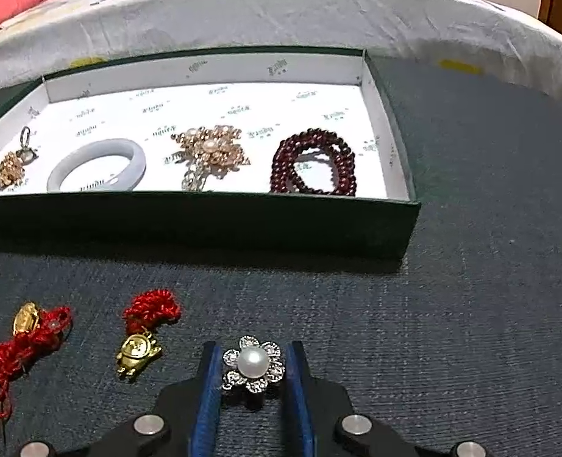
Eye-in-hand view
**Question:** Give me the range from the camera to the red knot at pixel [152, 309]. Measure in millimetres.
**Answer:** About 141 mm.

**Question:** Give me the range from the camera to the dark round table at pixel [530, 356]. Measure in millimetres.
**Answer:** About 131 mm.

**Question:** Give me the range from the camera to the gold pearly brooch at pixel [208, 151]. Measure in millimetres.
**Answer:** About 214 mm.

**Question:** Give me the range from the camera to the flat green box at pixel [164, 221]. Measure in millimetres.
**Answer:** About 163 mm.

